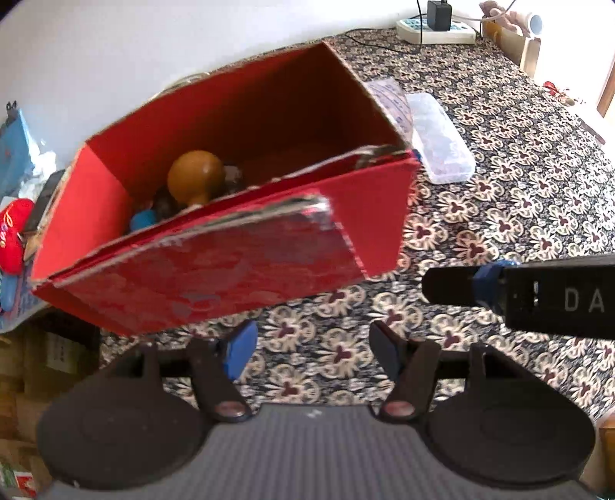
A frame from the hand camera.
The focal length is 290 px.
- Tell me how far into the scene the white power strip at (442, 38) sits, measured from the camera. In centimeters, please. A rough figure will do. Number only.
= 41
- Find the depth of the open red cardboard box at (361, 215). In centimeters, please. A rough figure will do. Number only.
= 16
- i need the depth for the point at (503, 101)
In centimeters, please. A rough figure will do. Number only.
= 32
